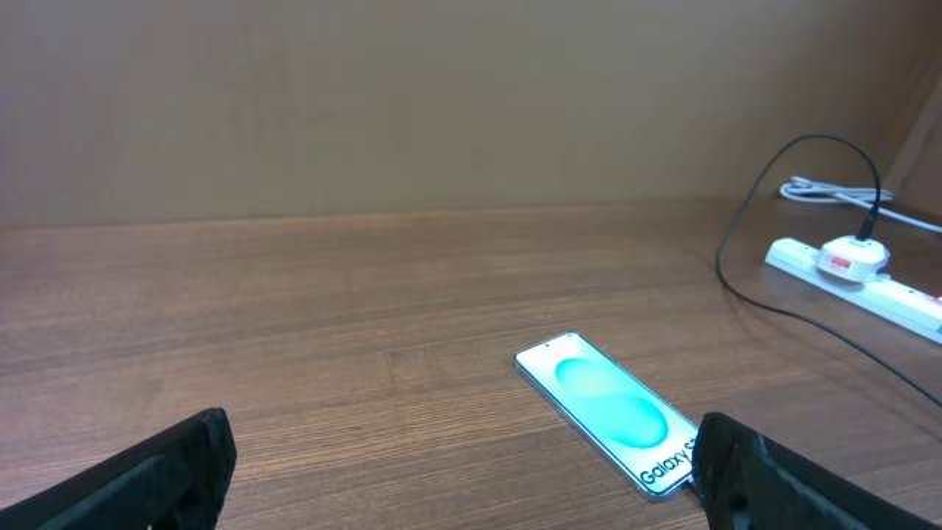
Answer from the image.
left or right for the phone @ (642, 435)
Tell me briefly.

Looks like right.

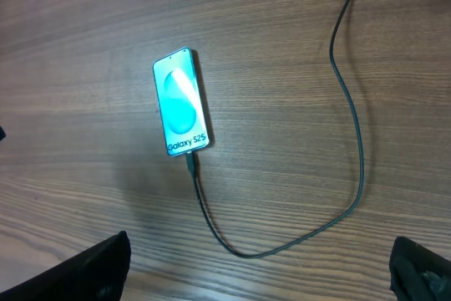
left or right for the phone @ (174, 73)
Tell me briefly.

Looks like left.

